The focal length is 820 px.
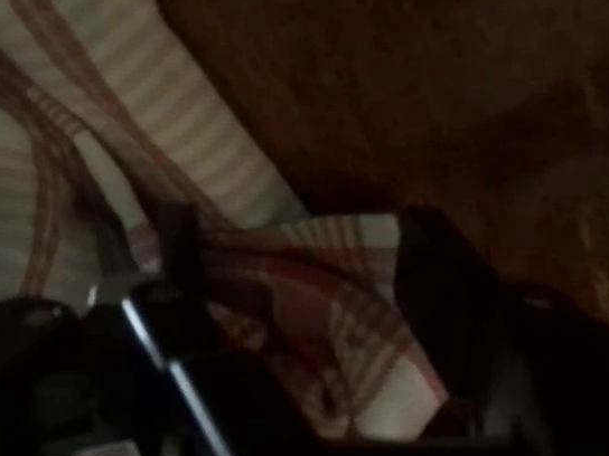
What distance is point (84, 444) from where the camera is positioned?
11.8 centimetres

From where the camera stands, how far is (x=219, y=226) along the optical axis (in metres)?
0.207

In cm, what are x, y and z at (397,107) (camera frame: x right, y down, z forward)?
(1.8, -2.4, 16.7)

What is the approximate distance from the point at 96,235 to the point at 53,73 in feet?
0.153

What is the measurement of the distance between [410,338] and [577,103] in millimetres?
63

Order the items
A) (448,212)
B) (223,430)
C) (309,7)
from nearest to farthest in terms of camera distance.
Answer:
(223,430), (309,7), (448,212)

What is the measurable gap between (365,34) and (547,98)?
0.111 feet

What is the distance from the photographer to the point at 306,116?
7.27 inches

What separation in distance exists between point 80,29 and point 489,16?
3.32 inches

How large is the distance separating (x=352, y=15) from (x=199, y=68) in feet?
0.164

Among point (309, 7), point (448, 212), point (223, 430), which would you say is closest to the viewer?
point (223, 430)

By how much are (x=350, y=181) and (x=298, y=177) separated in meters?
0.016

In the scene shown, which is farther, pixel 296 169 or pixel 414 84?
pixel 296 169

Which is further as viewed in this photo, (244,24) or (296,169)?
(296,169)

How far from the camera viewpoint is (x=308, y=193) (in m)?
0.206

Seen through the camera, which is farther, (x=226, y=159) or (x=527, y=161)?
(x=226, y=159)

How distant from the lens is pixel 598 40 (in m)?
0.133

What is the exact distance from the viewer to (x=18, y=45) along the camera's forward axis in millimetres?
179

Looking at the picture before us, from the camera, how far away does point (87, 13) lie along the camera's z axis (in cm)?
17.1

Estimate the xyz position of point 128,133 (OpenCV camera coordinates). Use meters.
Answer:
(-0.041, -0.022, 0.189)

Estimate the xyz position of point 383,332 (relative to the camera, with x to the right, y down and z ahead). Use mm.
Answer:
(16, 22, 185)

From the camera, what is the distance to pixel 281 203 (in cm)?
20.4

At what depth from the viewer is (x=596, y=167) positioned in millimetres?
152
